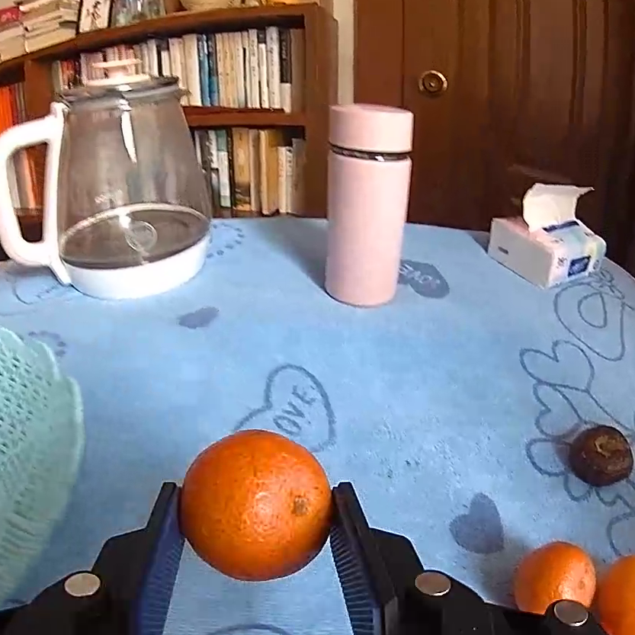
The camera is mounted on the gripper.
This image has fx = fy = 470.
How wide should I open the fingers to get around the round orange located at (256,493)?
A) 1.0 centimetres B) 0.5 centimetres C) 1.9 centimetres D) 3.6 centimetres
D
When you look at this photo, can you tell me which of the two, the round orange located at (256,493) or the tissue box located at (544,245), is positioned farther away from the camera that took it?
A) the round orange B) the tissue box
B
